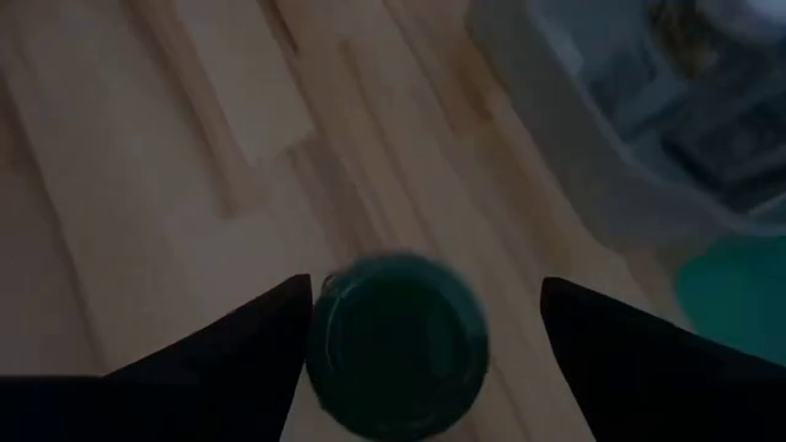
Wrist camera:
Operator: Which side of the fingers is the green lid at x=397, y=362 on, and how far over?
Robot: Looks like 1.0 centimeters left.
